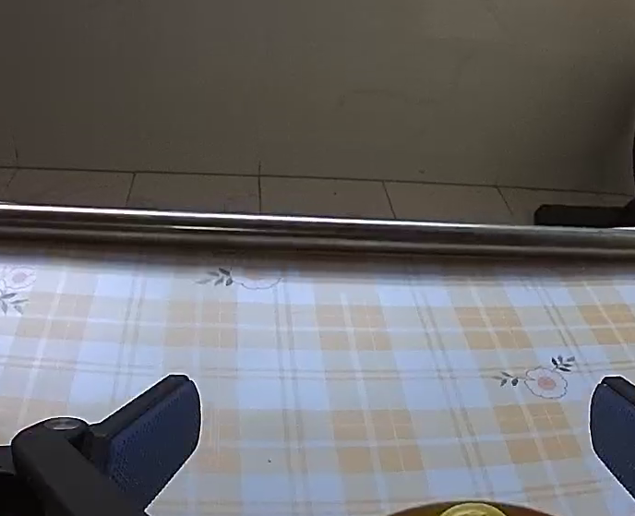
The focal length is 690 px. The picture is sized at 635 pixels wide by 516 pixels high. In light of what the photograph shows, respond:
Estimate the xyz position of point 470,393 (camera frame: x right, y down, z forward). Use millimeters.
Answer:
(99, 90, 441)

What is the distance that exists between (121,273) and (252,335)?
116mm

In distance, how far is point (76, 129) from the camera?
1.503 m

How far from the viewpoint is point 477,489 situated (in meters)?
0.376

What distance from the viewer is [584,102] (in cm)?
158.3

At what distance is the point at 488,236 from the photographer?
567 millimetres

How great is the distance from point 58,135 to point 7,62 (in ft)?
0.689

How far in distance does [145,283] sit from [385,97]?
1141 mm

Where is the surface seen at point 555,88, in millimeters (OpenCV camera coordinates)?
(564, -406, 1556)

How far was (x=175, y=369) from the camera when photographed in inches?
17.06

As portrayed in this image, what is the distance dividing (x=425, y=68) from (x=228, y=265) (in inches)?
43.61

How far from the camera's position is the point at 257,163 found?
5.260 feet

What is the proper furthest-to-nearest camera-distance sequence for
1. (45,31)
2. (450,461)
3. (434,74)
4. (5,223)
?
(434,74) → (45,31) → (5,223) → (450,461)

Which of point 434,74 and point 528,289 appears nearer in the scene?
point 528,289

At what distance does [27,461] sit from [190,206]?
143.2 cm

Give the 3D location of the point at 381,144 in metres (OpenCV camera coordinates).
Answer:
(0.148, -0.265, 1.606)

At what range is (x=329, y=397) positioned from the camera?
0.429 metres

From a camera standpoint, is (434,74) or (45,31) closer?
(45,31)

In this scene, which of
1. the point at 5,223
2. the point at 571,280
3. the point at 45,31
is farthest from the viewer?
the point at 45,31

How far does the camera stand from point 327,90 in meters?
1.516

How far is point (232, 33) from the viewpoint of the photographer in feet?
4.667

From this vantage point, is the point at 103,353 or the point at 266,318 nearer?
the point at 103,353

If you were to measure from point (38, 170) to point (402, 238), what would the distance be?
1247 millimetres
